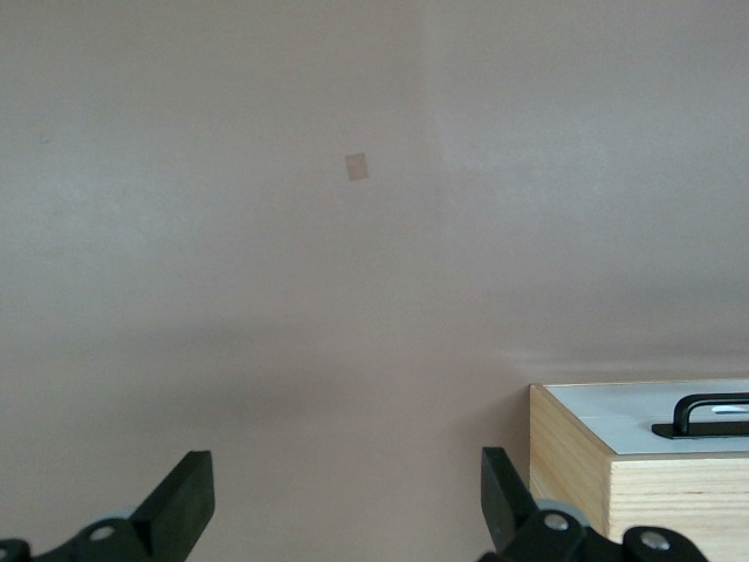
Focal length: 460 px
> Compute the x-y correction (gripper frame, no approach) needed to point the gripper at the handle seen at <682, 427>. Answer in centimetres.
It's 27.8 centimetres right and 8.2 centimetres down.
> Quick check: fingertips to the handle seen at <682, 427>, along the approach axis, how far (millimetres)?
225 millimetres or so.
